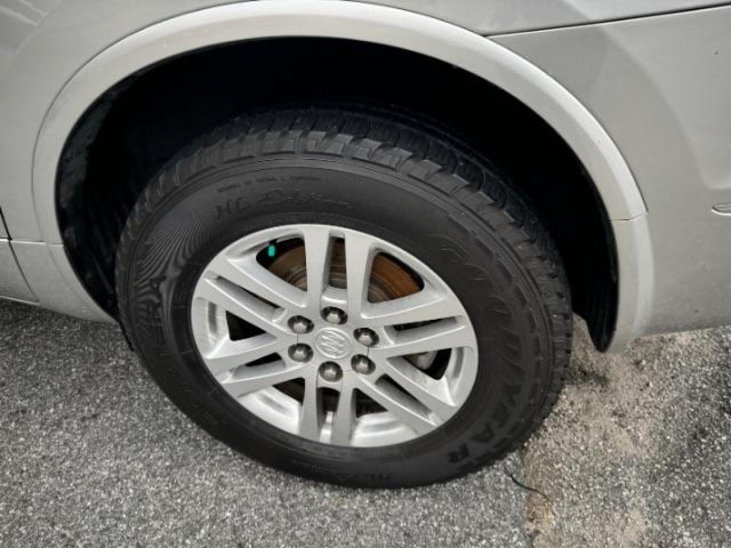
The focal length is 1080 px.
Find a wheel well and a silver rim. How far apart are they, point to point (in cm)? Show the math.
Wheel well: pixel (320, 77), depth ≈ 175.2 cm
Silver rim: pixel (334, 336), depth ≈ 179.0 cm
Gap in the image plane ≈ 42.3 cm
Depth gap = 179.0 - 175.2 = 3.8 cm
Total distance = sqrt(gap in the image plane^2 + depth gap^2) = sqrt(42.3^2 + 3.8^2) = 42.5 cm
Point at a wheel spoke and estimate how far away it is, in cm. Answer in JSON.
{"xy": [427, 339], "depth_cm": 175.5}
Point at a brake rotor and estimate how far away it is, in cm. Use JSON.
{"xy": [380, 274], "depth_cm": 177.8}
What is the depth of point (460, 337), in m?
1.73
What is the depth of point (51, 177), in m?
1.72
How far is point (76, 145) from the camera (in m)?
1.70
